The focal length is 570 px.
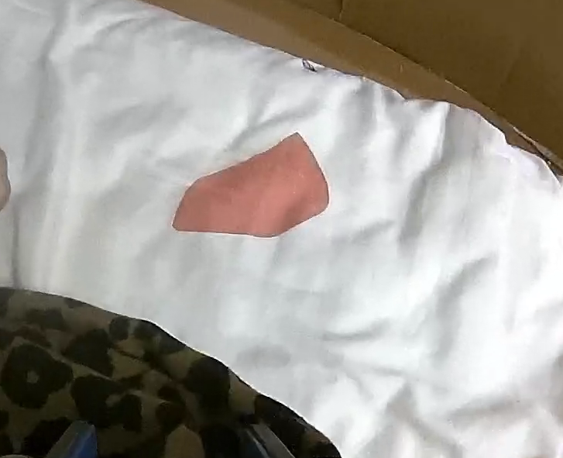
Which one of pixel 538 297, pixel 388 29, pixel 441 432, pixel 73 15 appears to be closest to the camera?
pixel 441 432

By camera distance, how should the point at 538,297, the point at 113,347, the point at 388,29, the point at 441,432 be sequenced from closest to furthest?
the point at 113,347, the point at 441,432, the point at 538,297, the point at 388,29

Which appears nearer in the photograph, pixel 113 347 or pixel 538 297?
pixel 113 347

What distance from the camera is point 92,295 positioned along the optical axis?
0.780 ft

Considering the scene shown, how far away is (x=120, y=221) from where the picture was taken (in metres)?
0.26

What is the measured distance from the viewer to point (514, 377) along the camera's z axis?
25.3cm

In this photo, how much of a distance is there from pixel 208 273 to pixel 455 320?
11.9 centimetres

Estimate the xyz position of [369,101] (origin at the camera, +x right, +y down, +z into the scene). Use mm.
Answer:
(52, -74, 329)

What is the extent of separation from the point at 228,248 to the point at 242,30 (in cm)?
18.1

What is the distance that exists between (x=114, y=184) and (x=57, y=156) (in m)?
0.03

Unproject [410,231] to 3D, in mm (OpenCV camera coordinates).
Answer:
(65, 0, 287)

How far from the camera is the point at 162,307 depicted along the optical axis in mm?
243

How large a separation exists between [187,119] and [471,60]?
0.633 ft

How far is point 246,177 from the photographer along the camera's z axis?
11.37 inches

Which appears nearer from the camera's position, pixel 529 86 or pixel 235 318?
pixel 235 318

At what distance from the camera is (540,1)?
0.29m

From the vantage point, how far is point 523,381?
25.2 centimetres

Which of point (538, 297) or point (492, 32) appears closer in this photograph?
point (538, 297)

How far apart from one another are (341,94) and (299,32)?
0.272 ft

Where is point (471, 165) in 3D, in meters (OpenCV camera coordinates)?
(0.105, -0.036, 0.304)

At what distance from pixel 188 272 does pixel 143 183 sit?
0.05 m

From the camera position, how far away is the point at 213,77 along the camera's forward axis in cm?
32.1

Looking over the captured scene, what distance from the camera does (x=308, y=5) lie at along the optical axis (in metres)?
0.40
